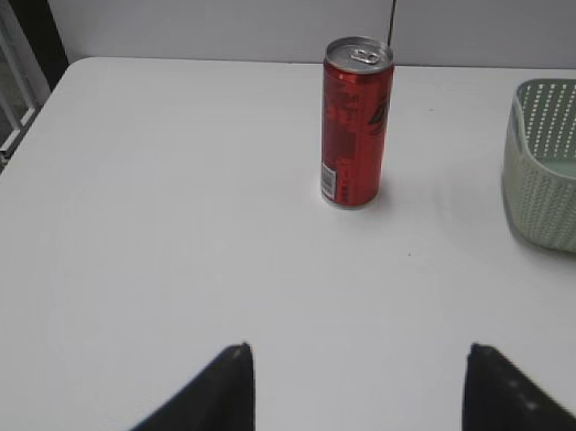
Camera distance of the red soda can at (x=359, y=68), in centimetres?
41.5 cm.

How long is the red soda can at (x=359, y=68), as best you can tell, in centimetres?
15.2 cm.

Please check if the red soda can at (x=359, y=68)'s width goes beyond 10 cm. (Y/N)
N.

